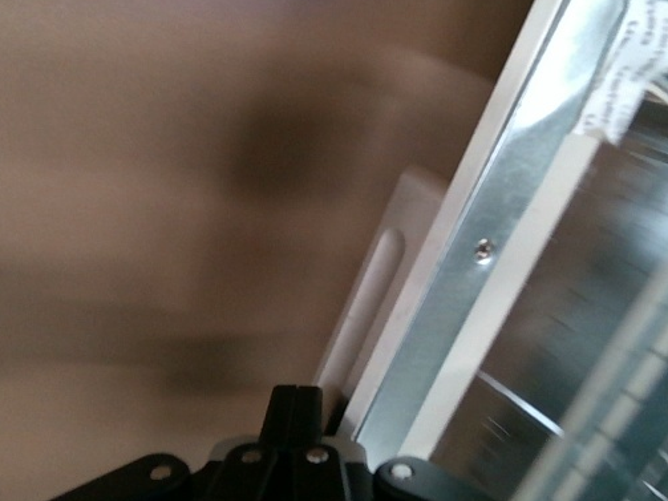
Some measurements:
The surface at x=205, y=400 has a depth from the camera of 20.4 centimetres.
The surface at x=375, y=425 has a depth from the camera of 13.3 centimetres.
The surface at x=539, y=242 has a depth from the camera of 12.4 centimetres.
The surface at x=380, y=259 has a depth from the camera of 16.7 centimetres.
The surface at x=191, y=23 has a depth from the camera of 14.2 centimetres.
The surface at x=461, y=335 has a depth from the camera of 12.9 centimetres.
